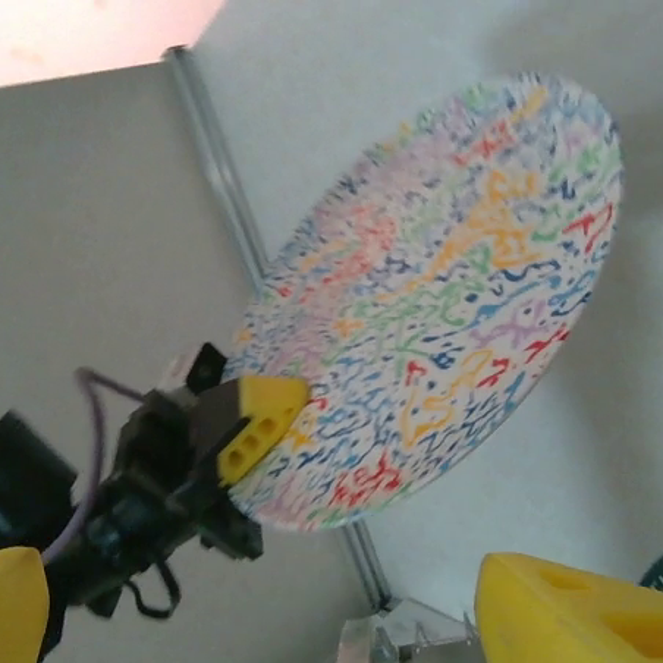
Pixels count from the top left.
**Question:** In the left-right direction, how far is the speckled plate at (431, 285) from the fingers? No need to be exact.
**Answer:** Right: 3 inches.

